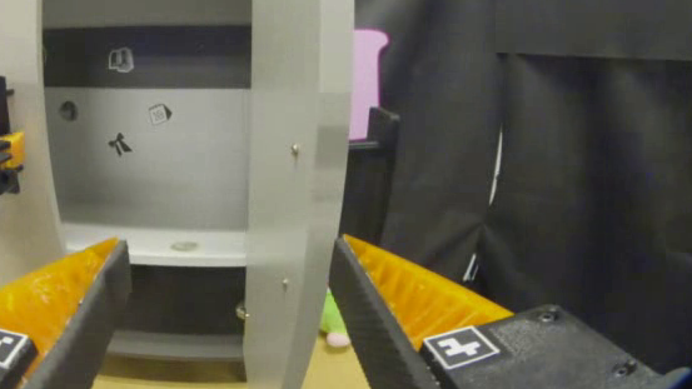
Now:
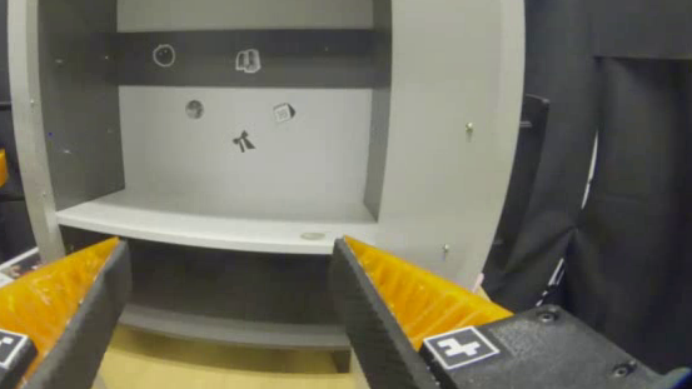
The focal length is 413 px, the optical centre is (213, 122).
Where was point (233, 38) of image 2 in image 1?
[108, 35]
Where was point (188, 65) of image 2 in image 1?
[61, 65]
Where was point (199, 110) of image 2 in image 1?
[73, 112]
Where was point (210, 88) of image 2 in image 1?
[85, 88]
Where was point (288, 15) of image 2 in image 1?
[162, 12]
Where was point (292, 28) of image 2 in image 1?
[166, 25]
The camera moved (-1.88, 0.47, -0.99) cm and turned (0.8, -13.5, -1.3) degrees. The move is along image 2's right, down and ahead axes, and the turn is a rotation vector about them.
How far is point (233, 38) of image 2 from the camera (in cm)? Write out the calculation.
Match in image 1: (108, 35)
Lens distortion: too large to triangulate
Depth ≈ 25.6 cm
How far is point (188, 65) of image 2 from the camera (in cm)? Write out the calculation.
Match in image 1: (61, 65)
Lens distortion: too large to triangulate
Depth ≈ 26.9 cm
